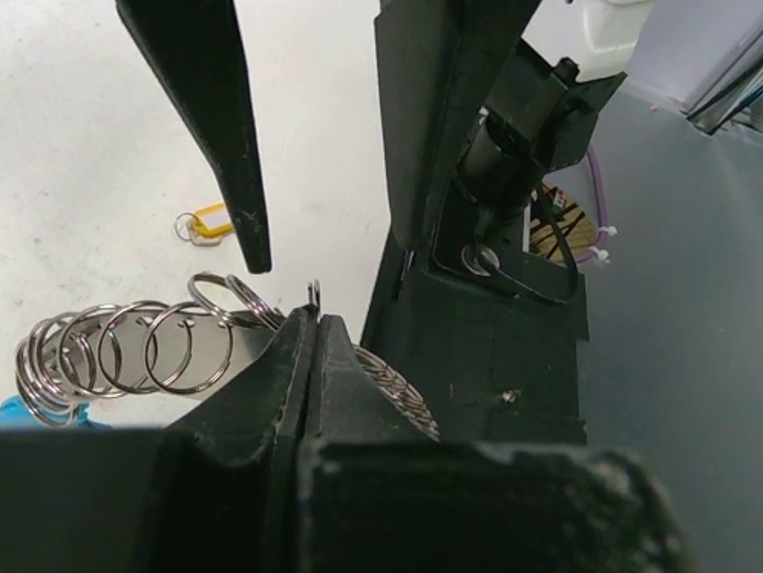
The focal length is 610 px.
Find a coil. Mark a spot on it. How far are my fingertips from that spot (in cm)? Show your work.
Where the fingertips would meet: pixel (318, 326), depth: about 14.9 cm
Coil: pixel (98, 353), depth: about 14.7 cm
Forward = object depth - fingertip depth = 14.7 - 14.9 = -0.2 cm
Right of the fingertips: about -5.4 cm
Down from the fingertips: about 0.7 cm
Total distance = sqrt(forward^2 + right^2 + down^2) = sqrt((-0.2)^2 + (-5.4)^2 + 0.7^2) = 5.4 cm
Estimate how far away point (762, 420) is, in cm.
43.3
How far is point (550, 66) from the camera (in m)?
0.364
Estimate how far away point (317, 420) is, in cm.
8.2
